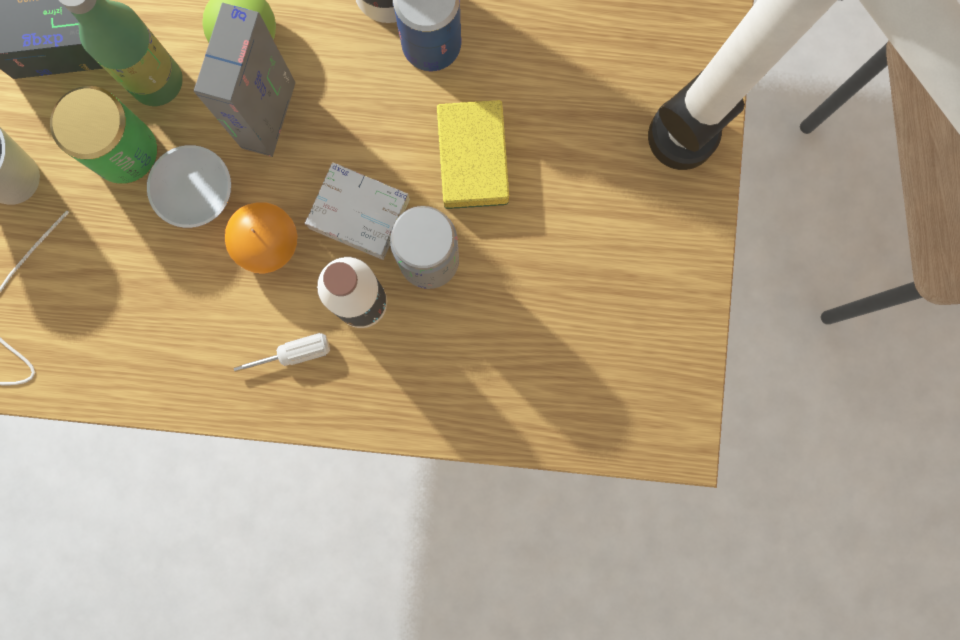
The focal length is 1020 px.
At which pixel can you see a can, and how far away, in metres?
[429, 32], 1.002 metres

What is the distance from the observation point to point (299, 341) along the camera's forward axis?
106.6cm

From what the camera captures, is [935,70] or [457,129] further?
[457,129]

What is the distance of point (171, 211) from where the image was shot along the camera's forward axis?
1.09m

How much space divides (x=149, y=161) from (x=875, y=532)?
150.0cm

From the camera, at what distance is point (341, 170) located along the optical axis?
1073mm

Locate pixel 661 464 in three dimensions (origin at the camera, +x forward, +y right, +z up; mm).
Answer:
(1073, 192, -153)

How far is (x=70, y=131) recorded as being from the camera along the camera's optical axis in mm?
995

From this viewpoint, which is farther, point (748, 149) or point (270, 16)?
point (748, 149)

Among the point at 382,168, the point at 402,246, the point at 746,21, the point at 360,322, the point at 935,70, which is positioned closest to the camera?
the point at 935,70

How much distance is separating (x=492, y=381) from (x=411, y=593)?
95.3cm

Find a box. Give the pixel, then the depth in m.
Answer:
(357, 210), 1.069 m

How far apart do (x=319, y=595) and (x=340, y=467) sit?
0.24m

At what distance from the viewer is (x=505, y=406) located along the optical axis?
1.08m

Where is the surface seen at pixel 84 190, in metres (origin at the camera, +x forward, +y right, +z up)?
(1.100, -0.429, 0.140)

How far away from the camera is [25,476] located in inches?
75.93

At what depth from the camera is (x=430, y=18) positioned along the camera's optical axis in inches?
39.21

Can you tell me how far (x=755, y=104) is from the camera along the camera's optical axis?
6.600 ft

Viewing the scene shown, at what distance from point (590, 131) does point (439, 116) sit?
167 millimetres
